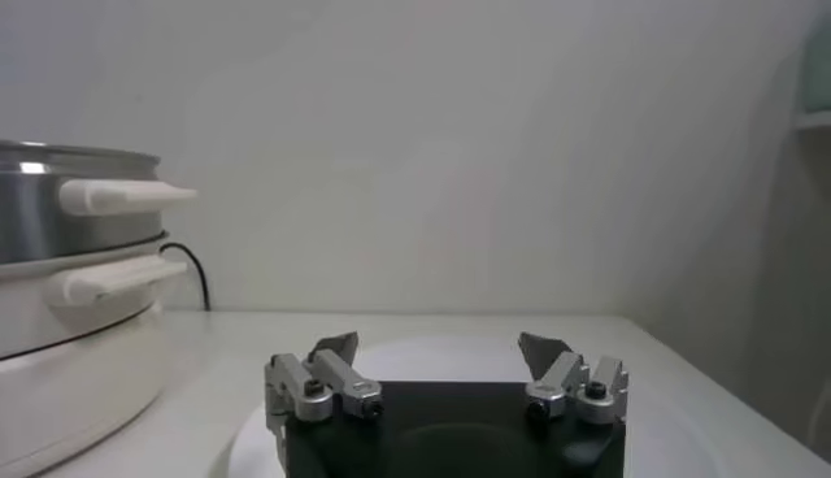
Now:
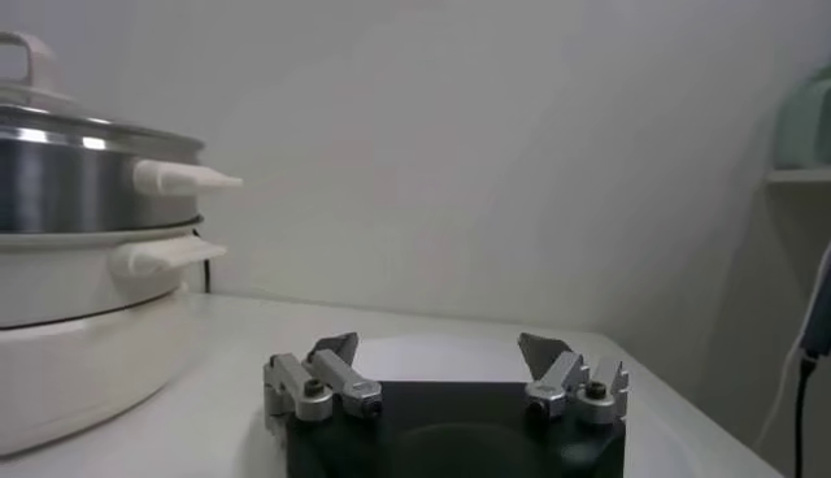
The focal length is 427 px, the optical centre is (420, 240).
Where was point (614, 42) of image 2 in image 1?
out of view
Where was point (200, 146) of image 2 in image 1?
[153, 159]
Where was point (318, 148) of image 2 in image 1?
[301, 151]
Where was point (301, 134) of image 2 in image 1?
[282, 139]
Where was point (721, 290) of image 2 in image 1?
[754, 257]
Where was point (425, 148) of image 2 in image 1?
[411, 139]
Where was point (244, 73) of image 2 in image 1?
[218, 83]
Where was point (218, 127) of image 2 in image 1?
[199, 142]
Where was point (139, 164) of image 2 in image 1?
[65, 184]
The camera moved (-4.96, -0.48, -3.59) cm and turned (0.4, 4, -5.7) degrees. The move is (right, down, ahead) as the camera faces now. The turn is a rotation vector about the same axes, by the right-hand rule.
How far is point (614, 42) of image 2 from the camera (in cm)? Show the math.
Same point in image 1: out of view, so can't triangulate
Estimated depth ~ 63.8 cm
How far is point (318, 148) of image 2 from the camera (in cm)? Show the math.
Same point in image 1: (301, 151)
Lens distortion: small
With the camera's turn undone = (301, 151) rotated by (-0.4, -4, 5.7) degrees = (278, 139)
Disparity in x = 278 - 318 = -40 px
Pixels from centre = 278 - 420 = -142 px
Depth = (focal length * move right - pixels from centre * move ahead) / disparity = (427 * (-4.96) - (-142) * (-3.59)) / (-40) = (-2117.92 - 509.78) / (-40) = -2627.7 / (-40) = 65.7 cm
